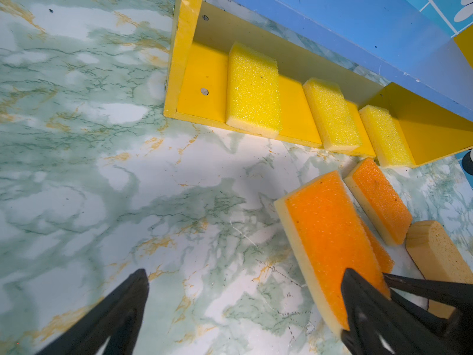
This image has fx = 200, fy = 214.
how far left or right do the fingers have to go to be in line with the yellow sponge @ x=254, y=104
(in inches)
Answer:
0.7 inches right.
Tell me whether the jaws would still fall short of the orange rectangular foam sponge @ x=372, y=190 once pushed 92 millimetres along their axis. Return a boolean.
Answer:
True
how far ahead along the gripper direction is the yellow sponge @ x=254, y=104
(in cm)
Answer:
18.9 centimetres.
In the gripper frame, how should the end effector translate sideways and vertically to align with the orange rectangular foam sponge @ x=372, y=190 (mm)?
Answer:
205 millimetres right and 83 millimetres down.
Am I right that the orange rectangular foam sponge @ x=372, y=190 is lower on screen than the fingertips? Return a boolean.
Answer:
False.
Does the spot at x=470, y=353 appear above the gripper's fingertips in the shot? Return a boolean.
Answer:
False.
